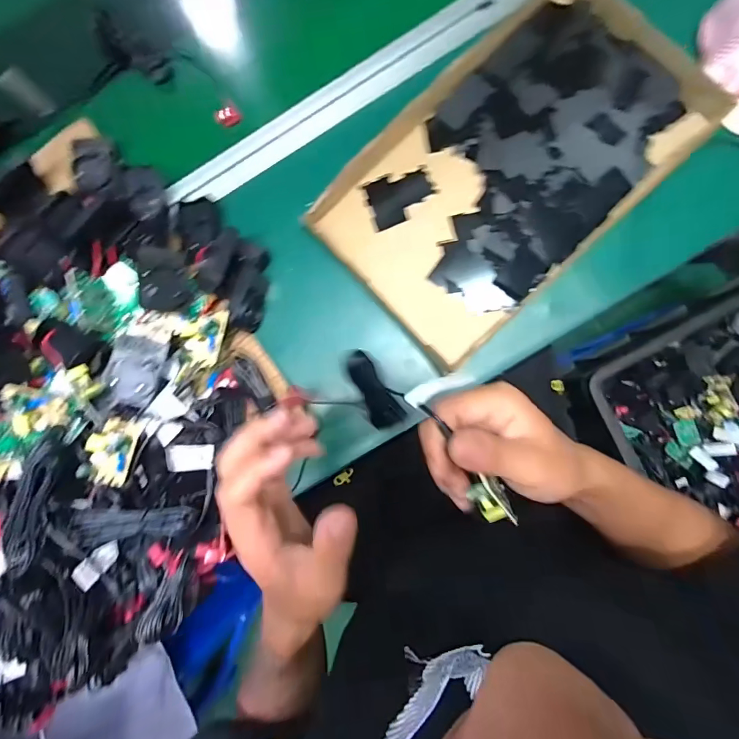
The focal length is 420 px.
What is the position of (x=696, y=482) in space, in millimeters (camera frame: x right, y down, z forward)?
(603, 209, 775)

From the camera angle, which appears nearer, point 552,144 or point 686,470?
point 552,144

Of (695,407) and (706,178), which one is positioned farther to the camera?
(695,407)

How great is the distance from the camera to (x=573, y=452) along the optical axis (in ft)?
0.960

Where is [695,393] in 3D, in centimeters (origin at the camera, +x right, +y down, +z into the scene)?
(60.5, 4.4, 77.7)

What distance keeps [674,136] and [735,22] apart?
93mm

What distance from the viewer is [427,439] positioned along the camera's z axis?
0.870 feet

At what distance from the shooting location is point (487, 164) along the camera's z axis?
1.307 ft

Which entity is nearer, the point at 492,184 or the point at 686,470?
the point at 492,184

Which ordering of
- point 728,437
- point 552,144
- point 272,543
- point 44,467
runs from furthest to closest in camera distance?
point 728,437
point 552,144
point 44,467
point 272,543

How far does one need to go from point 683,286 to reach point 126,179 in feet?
3.734

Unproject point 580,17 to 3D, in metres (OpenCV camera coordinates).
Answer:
(0.200, -0.335, 0.395)

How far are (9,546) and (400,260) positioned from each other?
410 millimetres

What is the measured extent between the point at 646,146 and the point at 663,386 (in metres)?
0.544

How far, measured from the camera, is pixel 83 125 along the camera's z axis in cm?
43.0

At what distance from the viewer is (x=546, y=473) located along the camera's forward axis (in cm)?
26.7

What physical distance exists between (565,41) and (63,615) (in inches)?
27.32

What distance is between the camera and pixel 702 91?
0.376m

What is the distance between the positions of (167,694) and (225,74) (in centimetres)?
91.3

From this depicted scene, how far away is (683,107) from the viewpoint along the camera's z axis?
1.285 feet

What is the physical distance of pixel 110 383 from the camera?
34.6 centimetres

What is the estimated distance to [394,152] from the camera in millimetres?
414

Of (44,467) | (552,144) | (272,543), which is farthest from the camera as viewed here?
(552,144)
